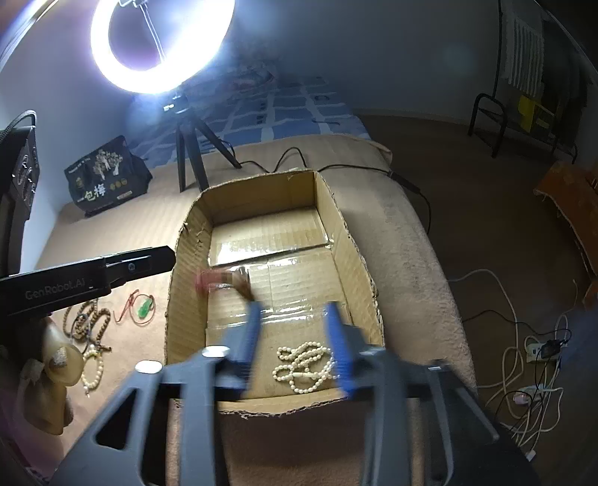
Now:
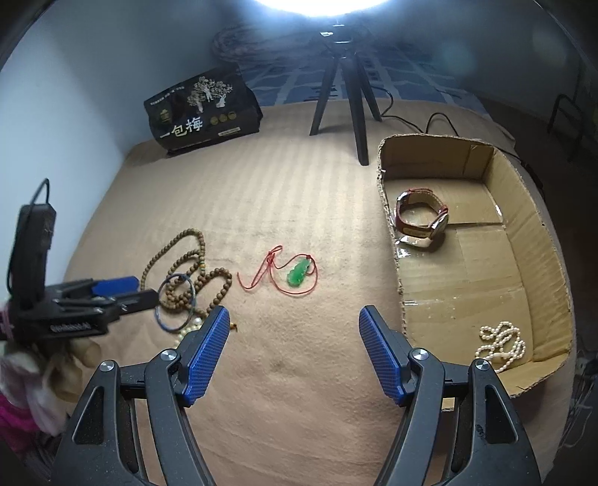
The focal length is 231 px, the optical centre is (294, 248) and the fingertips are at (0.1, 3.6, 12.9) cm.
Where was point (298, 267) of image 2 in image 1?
[144, 304]
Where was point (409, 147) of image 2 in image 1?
[227, 194]
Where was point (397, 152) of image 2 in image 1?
[218, 200]
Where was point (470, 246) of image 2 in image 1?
[282, 273]
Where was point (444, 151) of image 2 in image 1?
[262, 188]
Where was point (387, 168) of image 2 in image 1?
[214, 215]
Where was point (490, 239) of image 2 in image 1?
[308, 263]
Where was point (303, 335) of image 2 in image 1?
[145, 353]
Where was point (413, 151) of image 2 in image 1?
[233, 195]
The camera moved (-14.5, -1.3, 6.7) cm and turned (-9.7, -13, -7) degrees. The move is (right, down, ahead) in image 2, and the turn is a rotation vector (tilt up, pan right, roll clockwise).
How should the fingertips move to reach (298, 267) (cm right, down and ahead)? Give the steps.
Match in image 1: (144, 304)
Lens distortion: too large to triangulate
Depth ≈ 23.4 cm
Right of the camera = (x − centre x) × depth ÷ focal length = (298 − 294) × 23.4 ÷ 231 = 0.4 cm
Down from the camera = (y − centre y) × depth ÷ focal length = (267 − 248) × 23.4 ÷ 231 = 1.9 cm
From the fingertips = (right, down, depth) − fingertips = (0.4, 1.9, 23.4) − (0.1, 3.6, 12.9) = (0.3, -1.7, 10.5) cm
Would the fingertips close on that exact spot? no
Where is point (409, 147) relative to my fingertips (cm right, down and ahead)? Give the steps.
Match in image 1: (227, 194)
Lens distortion: too large to triangulate
Depth ≈ 22.4 cm
Right of the camera ≈ 13.3 cm
Down from the camera ≈ -11.6 cm
From the fingertips = (right, down, depth) − fingertips = (13.3, -11.6, 22.4) − (0.1, 3.6, 12.9) = (13.2, -15.2, 9.5) cm
Would the fingertips close on that exact spot? no
